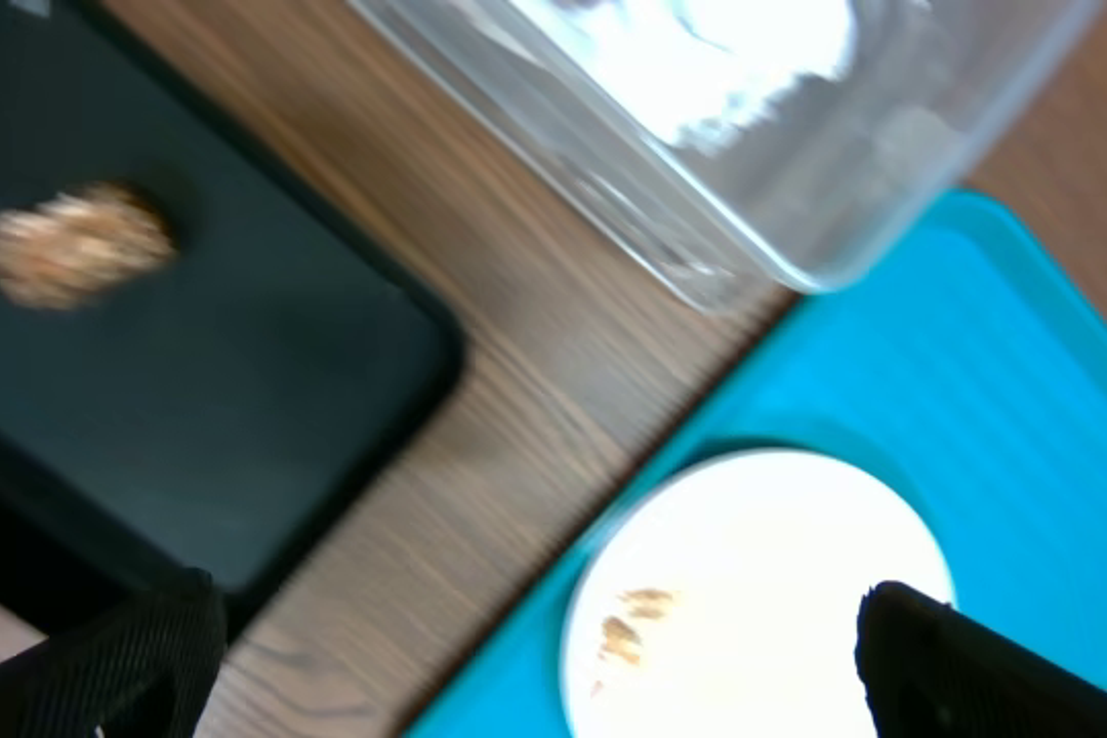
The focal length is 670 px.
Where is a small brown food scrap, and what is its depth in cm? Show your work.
Position in the image: (64, 249)
Edges: (55, 198), (86, 298)
Size in pixels = √((86 − 55)² + (298 − 198)²) = 105 px
Physical size ≈ 3.7 cm
Distance = focal length × physical size ÷ size in pixels = 670 × 3.7 ÷ 105 = 23.6 cm
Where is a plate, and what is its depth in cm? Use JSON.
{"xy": [739, 564], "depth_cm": 31.1}
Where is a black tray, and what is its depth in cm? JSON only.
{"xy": [134, 437], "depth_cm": 27.3}
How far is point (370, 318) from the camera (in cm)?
28.3
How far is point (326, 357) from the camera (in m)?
0.282
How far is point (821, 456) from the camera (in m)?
0.309
